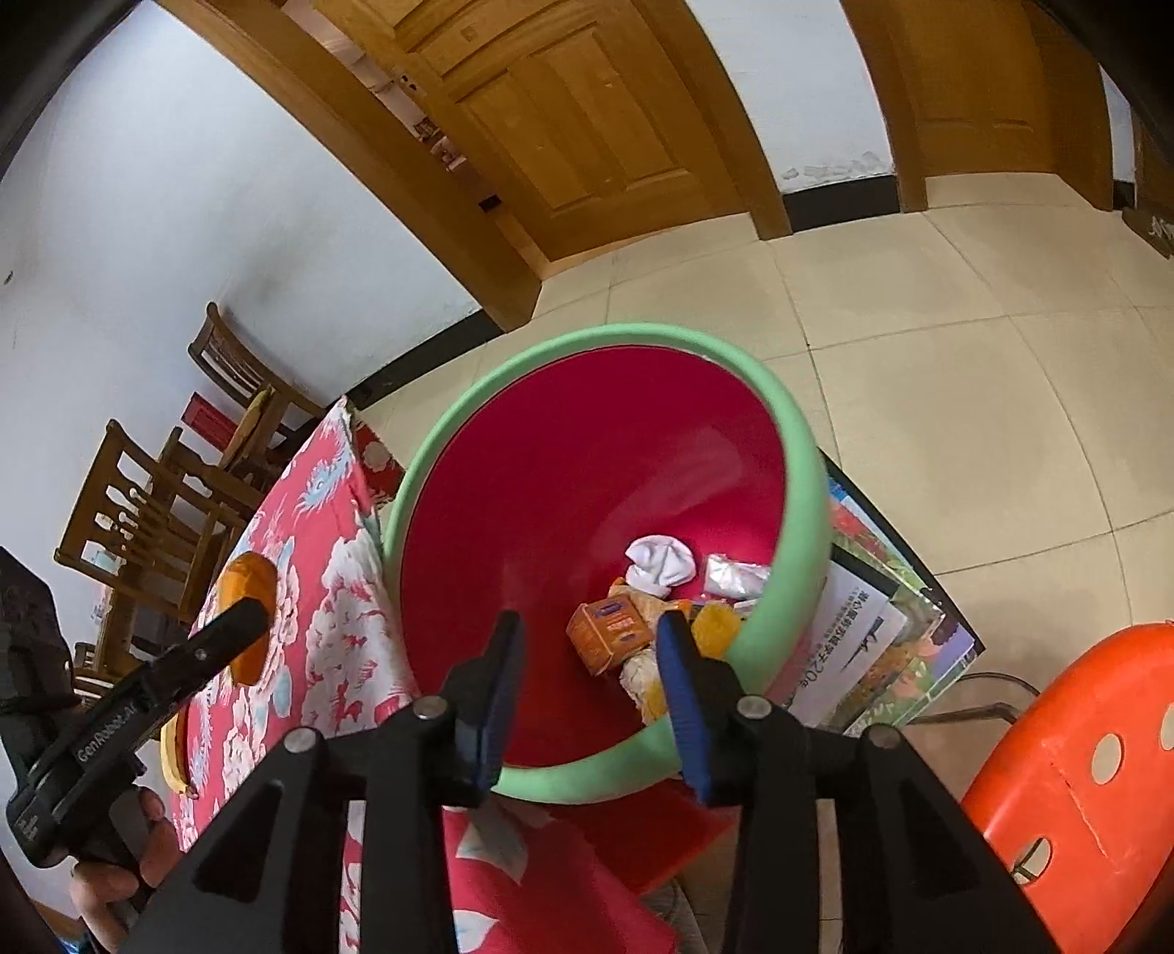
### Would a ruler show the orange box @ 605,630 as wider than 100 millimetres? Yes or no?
No.

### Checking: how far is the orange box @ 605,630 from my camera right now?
Approximately 35.5 centimetres.

